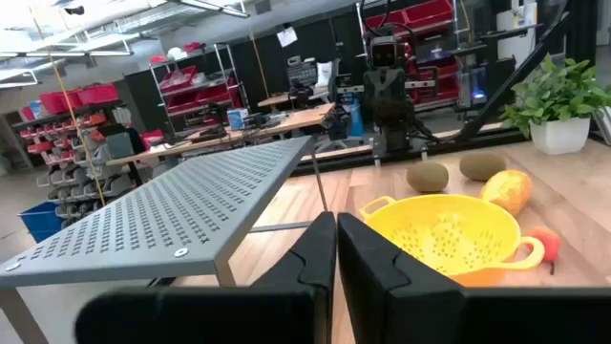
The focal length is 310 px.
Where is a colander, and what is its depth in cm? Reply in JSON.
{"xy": [452, 229], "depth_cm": 33.9}
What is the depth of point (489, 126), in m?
0.723
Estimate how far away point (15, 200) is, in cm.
426.5
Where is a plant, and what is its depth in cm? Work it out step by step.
Position in the image: (560, 96)
Edge pixels: (542, 63), (561, 120)
Size in pixels = √((561 - 542)² + (120 - 63)²) = 60 px
True size ≈ 10.8 cm
Depth = focal length × true size / size in pixels = 310 × 10.8 / 60 = 55.8 cm
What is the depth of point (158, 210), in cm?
29.8
